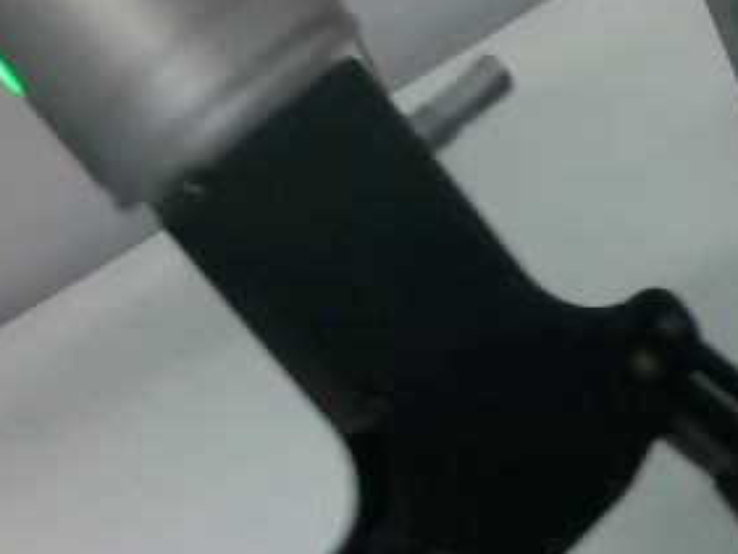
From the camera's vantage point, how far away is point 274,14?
11.32 inches

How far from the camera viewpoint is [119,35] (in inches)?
11.16

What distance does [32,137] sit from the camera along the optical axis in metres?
0.765

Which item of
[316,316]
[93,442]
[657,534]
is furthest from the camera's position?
[93,442]

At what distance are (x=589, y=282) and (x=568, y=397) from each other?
0.247m

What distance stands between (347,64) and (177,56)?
3.0 cm

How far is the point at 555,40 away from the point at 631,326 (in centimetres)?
43.4

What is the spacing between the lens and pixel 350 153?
0.951ft

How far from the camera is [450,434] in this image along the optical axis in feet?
0.970

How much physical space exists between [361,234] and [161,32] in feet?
0.161

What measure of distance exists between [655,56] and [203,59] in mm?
412

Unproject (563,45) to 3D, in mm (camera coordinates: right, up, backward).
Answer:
(87, 104, -717)

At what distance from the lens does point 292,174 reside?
0.947 ft

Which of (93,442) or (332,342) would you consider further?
(93,442)

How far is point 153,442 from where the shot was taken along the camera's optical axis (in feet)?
1.975

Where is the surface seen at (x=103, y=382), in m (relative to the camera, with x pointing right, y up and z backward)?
(-0.109, -0.044, -0.664)

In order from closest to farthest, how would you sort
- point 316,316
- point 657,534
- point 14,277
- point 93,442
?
point 316,316, point 657,534, point 93,442, point 14,277

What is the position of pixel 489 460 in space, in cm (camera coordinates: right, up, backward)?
(2.3, -3.5, -29.7)

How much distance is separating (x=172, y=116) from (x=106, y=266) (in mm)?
489

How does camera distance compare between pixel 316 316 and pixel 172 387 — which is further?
pixel 172 387

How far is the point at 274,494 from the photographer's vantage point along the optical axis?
0.531m

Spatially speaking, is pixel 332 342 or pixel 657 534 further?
pixel 657 534

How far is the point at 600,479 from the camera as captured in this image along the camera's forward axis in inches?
11.98
